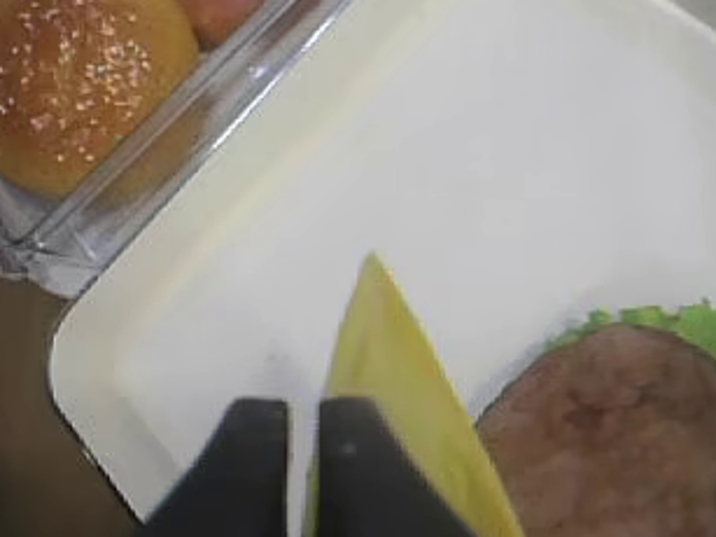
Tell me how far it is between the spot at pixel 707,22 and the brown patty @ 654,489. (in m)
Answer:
It's about 0.159 m.
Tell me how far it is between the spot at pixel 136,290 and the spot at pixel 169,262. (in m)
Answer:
It's about 0.016 m.
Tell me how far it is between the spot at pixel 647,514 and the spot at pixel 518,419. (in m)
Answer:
It's about 0.041 m.
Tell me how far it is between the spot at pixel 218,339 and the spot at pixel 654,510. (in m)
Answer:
It's about 0.171 m.
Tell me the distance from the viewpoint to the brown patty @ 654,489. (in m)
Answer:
Close to 0.300 m.
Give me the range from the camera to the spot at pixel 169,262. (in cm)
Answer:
It's 41.4 cm away.
